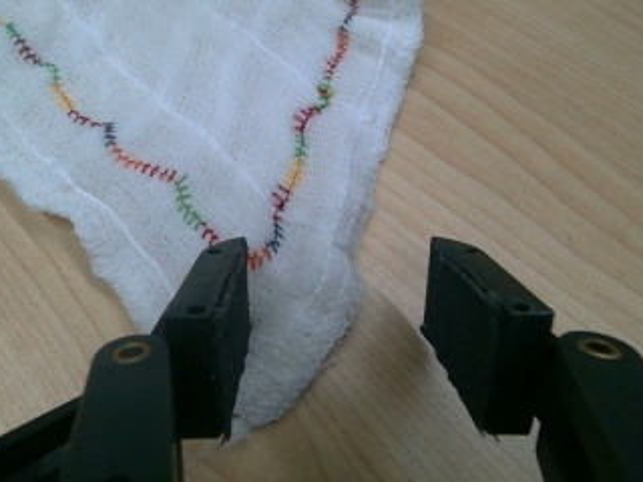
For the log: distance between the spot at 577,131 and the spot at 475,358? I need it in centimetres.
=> 11.8
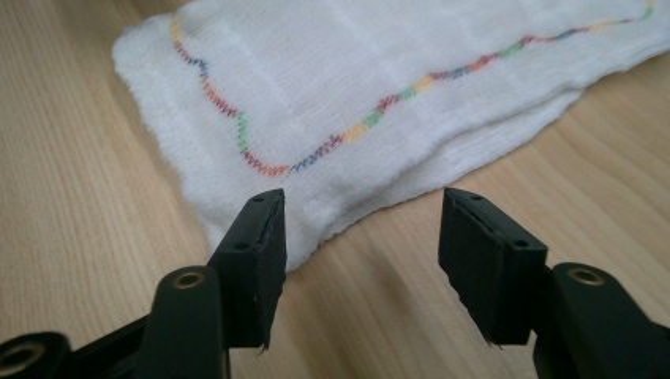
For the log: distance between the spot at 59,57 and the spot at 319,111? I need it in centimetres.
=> 12.2
